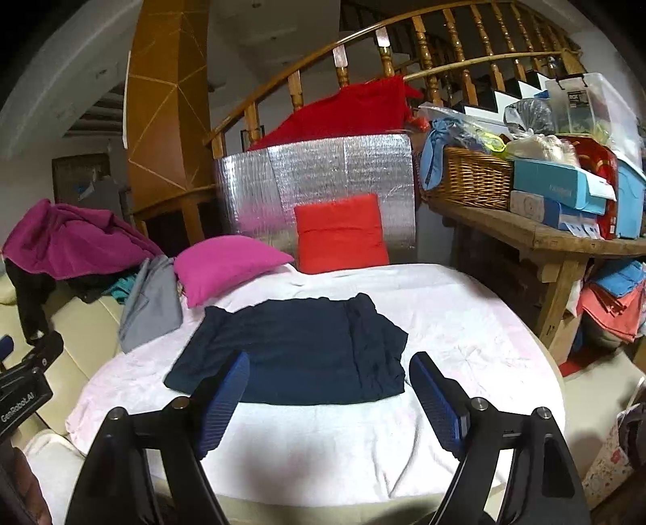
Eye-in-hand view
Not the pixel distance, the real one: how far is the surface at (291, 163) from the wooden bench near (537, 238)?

approximately 1053mm

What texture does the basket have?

Woven wicker

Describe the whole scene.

A dark folded garment lies on a white-covered, rounded seat or bed, with pink and red cushions behind it and clothes piled on the left. A wooden table on the right holds boxes, a wicker basket and plastic containers, and a staircase with a wooden railing rises in the background. Two black gripper arms with blue pads reach in from the bottom.

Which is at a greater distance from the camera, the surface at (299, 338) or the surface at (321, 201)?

the surface at (321, 201)

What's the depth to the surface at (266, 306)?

approximately 618mm

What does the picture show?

A robot-style pair of grippers faces a dark garment laid on a white sheet in a cluttered room with a staircase.

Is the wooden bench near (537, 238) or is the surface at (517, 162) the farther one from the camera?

the surface at (517, 162)

